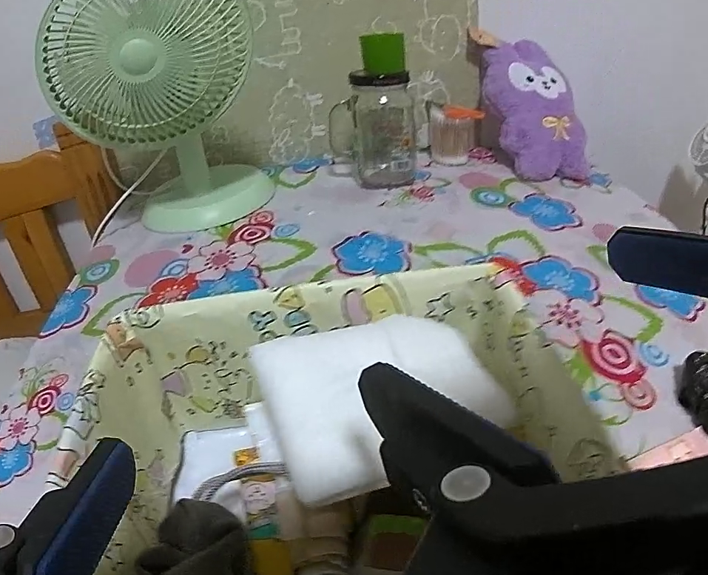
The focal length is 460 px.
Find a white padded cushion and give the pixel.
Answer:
[354,394]

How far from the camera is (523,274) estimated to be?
385mm

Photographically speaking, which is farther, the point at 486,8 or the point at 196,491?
the point at 486,8

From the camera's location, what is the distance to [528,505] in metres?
0.049

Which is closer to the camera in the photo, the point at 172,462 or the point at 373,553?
the point at 373,553

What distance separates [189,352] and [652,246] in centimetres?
20.5

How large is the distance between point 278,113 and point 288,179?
0.356 feet

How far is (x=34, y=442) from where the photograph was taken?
0.817 feet

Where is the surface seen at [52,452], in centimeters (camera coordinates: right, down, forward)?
(-20.2, 11.0, 24.3)

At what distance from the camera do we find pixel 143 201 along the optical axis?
1.933ft

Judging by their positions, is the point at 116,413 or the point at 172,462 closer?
the point at 116,413

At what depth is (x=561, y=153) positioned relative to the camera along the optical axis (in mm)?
548

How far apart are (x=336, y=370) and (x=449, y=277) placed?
0.081 m

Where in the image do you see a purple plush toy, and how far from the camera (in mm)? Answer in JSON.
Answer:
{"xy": [538, 113], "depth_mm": 541}

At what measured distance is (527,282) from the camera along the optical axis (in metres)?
0.376

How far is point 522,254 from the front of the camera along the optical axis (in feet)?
1.357

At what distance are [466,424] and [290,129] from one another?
62.9 cm

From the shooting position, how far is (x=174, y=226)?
498 mm

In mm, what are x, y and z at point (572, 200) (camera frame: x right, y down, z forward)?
(272, -109, 511)

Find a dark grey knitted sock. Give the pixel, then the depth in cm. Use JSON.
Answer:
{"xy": [191, 557], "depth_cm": 13.5}
